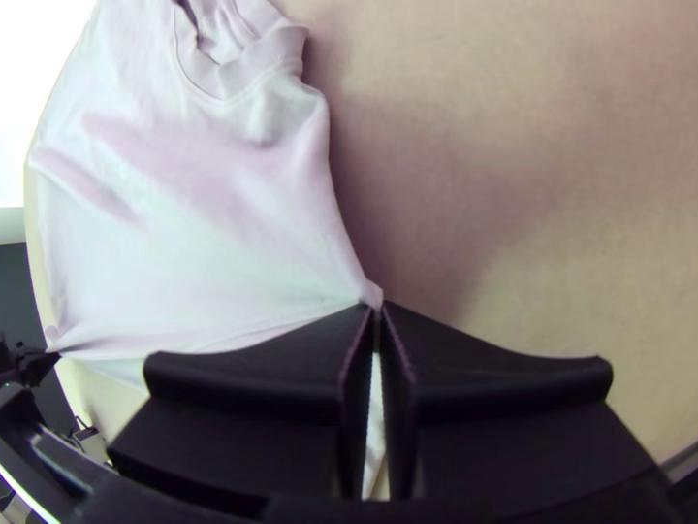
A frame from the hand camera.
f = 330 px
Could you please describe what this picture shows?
A black gripper pinches the edge of a pale garment lying on a beige surface, with another dark device near the garment at the left edge.
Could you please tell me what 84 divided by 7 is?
84 divided by 7 is 12.
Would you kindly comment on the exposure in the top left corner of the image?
Very bright and overexposed.
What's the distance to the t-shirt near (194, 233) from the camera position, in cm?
16.0 cm
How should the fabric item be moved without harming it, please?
Grip it gently but securely and lift it slowly, so the cloth doesn't stretch or snag.
